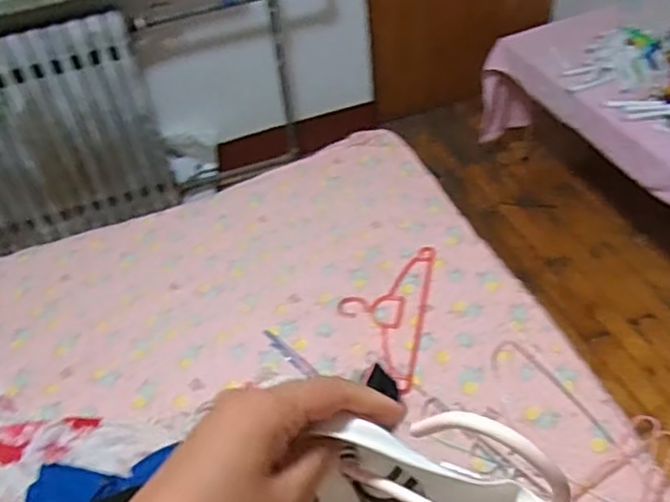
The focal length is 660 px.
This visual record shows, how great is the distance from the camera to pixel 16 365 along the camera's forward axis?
156.2 centimetres

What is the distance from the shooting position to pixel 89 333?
5.178ft

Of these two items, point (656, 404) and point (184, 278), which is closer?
point (184, 278)

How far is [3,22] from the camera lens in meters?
2.050

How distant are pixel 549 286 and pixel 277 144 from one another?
3.994 ft

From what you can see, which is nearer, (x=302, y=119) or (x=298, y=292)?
(x=298, y=292)

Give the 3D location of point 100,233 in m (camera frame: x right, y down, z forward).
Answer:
(-0.679, -0.051, 1.898)

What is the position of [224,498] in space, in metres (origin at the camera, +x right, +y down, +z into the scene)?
(-0.048, 0.108, 0.286)

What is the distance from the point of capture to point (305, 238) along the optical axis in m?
1.781

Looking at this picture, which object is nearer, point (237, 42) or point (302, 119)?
point (237, 42)

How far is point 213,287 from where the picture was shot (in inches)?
65.57

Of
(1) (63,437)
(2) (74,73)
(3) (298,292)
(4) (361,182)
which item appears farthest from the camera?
(2) (74,73)

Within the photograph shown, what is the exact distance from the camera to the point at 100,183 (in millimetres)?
2480

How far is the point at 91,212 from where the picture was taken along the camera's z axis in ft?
8.326

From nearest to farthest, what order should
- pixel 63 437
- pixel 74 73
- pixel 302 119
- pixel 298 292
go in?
pixel 63 437, pixel 298 292, pixel 74 73, pixel 302 119

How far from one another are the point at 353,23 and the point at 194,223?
1253mm

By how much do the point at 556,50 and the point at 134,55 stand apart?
1.509 meters

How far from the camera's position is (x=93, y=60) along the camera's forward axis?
2.197 meters

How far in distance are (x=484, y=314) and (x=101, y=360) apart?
88.3 centimetres

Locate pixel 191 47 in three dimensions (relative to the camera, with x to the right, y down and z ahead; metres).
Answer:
(-0.514, -0.729, 2.347)

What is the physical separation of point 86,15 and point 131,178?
62.9 centimetres

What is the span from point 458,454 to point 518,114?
1.944 metres

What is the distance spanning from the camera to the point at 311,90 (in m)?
2.710
